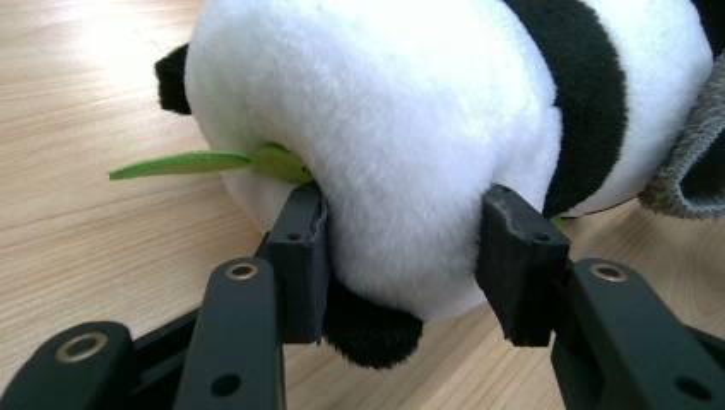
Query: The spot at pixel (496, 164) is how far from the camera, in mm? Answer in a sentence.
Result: The range from the camera to the spot at pixel (496, 164) is 89 mm.
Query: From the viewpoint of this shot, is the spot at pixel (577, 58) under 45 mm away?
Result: No
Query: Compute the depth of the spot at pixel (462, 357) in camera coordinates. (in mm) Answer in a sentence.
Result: Seen from the camera, the spot at pixel (462, 357) lies at a depth of 161 mm.
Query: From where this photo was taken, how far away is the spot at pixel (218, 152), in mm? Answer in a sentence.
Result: The distance from the camera to the spot at pixel (218, 152) is 105 mm.
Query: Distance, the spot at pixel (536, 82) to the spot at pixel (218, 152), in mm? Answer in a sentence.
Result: The distance separating the spot at pixel (536, 82) and the spot at pixel (218, 152) is roughly 88 mm.
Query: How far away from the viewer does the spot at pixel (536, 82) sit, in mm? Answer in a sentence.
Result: In this image, the depth of the spot at pixel (536, 82) is roughly 96 mm.
